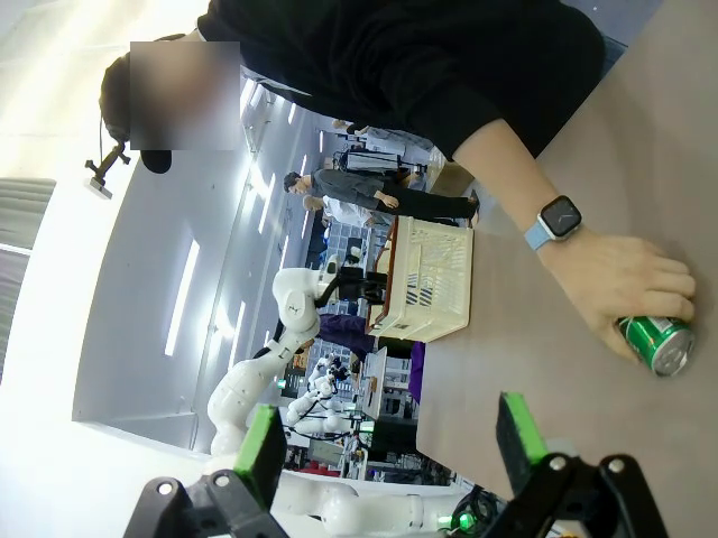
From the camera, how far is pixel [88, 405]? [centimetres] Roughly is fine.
Roughly 192 centimetres from the viewpoint.
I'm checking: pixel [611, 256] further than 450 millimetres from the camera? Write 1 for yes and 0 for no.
0
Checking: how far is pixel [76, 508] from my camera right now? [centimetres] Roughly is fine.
153 centimetres, roughly.
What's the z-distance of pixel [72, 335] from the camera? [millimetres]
1861 millimetres.
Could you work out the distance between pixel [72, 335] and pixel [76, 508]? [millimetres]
approx 981 millimetres
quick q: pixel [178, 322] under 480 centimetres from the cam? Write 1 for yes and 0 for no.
1
